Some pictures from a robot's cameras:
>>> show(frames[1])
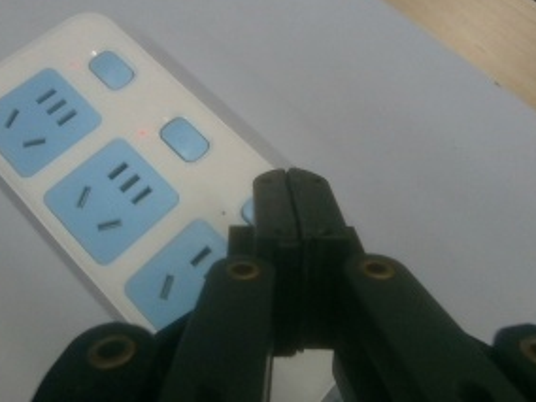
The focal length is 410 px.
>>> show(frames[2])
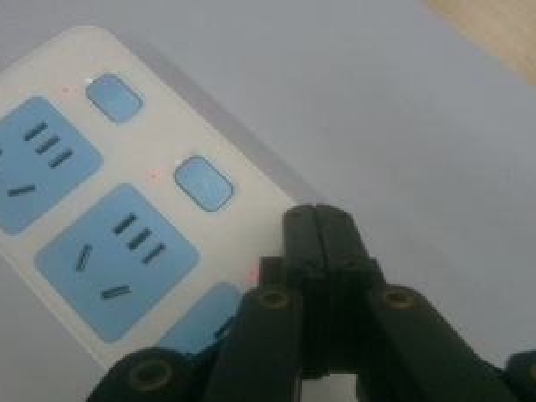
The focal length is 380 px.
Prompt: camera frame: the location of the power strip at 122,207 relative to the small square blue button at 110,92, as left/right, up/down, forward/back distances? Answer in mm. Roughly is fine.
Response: right by 9 mm, down by 38 mm, back by 11 mm

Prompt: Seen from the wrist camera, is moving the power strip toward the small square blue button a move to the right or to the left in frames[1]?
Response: right

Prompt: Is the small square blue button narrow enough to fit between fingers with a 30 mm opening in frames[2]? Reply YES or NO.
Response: YES

